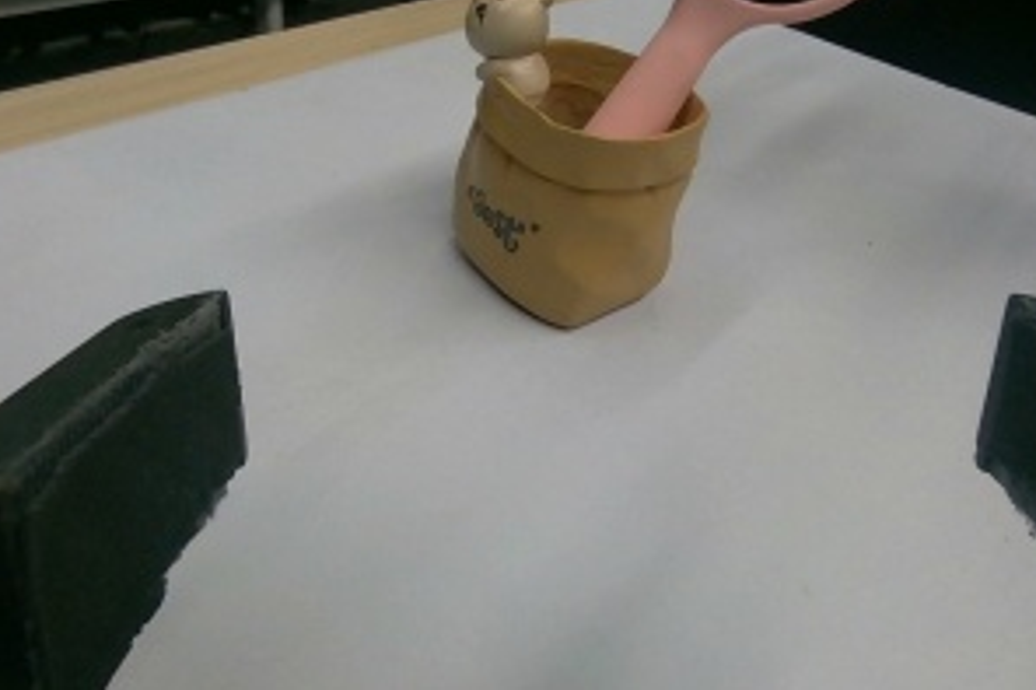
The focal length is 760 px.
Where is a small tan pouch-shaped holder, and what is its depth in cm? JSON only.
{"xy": [565, 194], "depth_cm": 23.9}
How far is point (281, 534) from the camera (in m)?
0.194
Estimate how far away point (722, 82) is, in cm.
48.3
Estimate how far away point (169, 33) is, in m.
1.960
